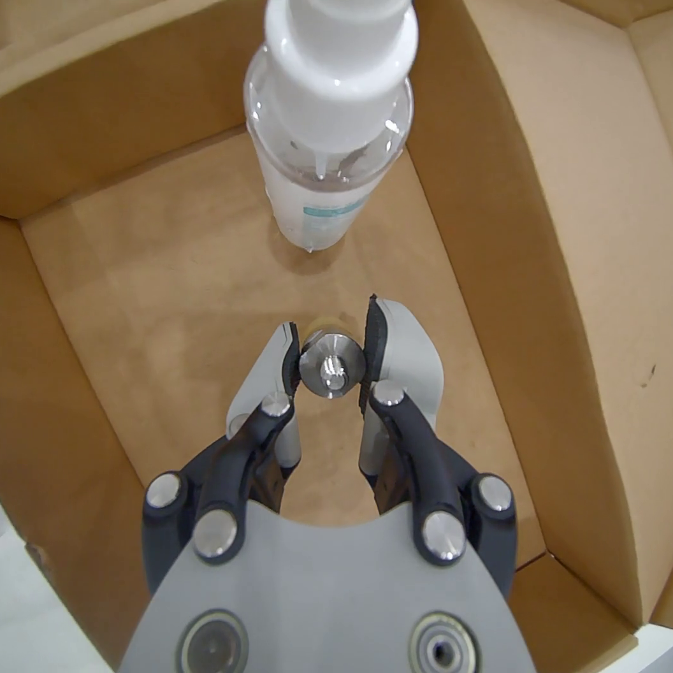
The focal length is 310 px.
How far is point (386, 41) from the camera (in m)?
0.044
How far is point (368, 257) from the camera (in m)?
0.166
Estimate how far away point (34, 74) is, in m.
0.085
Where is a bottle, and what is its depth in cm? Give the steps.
Pixel: (328, 159)
Edges: (247, 126), (410, 126)
Span in the image = 410 − 247 = 163 px
Actual span ≈ 3.8 cm
Distance from the camera = focal length × actual span / span in the image = 310 × 3.8 / 163 = 7.2 cm
